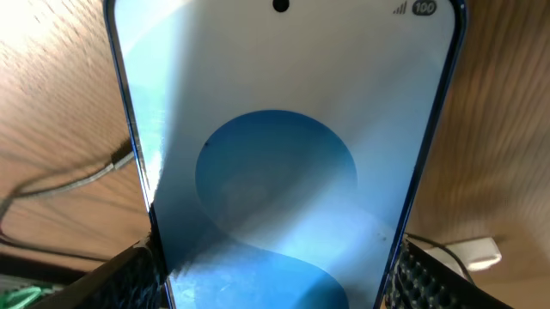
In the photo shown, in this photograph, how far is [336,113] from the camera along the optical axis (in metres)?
0.07

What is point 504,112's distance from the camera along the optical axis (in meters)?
0.17

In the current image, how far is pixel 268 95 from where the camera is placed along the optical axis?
0.223 ft

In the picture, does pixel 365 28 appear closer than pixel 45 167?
Yes

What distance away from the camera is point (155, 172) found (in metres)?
0.08

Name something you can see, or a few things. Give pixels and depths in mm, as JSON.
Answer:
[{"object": "blue screen", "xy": [275, 172], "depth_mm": 77}]

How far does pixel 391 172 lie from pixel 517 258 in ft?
2.01

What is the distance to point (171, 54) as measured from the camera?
64mm

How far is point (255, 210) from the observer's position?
0.270 feet

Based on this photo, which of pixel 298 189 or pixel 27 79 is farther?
pixel 27 79

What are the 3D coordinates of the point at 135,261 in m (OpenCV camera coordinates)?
(-0.042, 0.031, 0.082)

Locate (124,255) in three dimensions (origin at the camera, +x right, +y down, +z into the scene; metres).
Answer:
(-0.043, 0.028, 0.079)

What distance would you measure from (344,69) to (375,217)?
4.4 centimetres

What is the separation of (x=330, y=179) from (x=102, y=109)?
0.13 m

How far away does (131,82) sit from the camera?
6.7cm

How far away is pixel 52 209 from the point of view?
0.762ft

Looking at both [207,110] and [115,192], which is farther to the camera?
[115,192]
